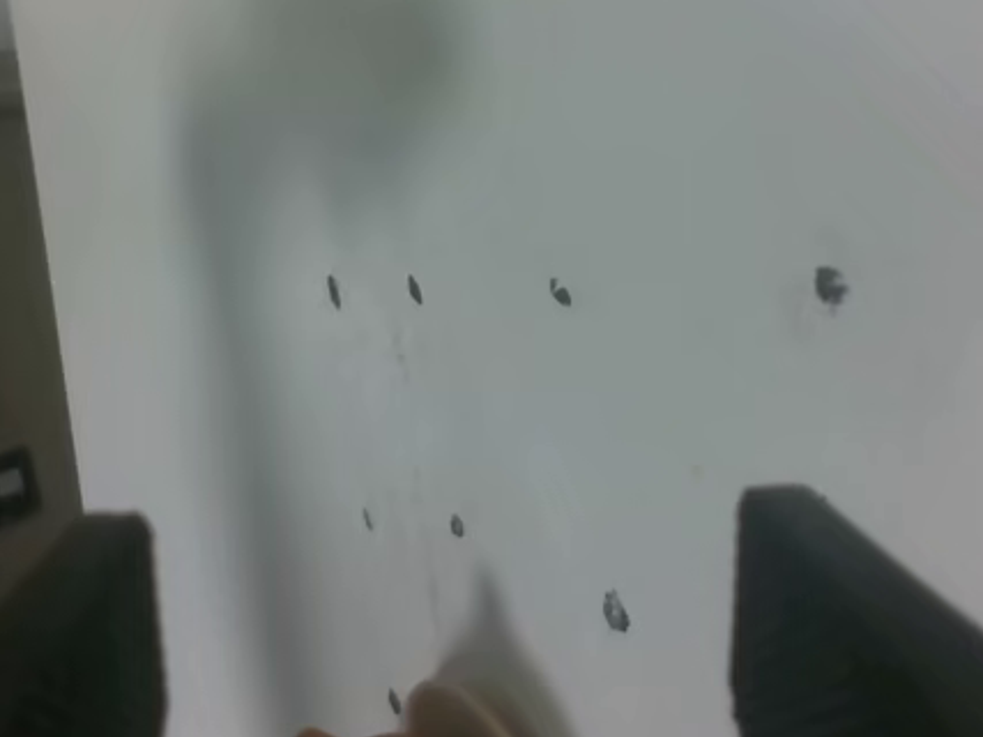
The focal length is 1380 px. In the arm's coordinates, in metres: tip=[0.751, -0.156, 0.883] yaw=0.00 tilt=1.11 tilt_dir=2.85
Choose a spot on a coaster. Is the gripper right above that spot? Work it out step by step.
Coaster: at (459, 724)
Spot straight below the gripper: right of the picture
Offset right in the picture: about -0.257 m
Offset up in the picture: about -0.169 m
Picture right, in the arm's axes = (cos(yaw), sin(yaw)) = (cos(0.00), sin(0.00)) = (1.000, 0.000)
Picture up, in the arm's axes = (-sin(yaw), cos(yaw)) = (0.000, 1.000)
Move = offset right * picture right + offset up * picture up = -0.257 * (1.000, 0.000) + (-0.169) * (0.000, 1.000) = (-0.257, -0.169) m
Goal = tip + move = (0.751, -0.156) + (-0.257, -0.169) = (0.494, -0.325) m
Length of the move = sqrt((-0.257)^2 + (-0.169)^2) = 0.308 m
Lined up (within 0.02 m)? 0.308 >= 0.02, so no
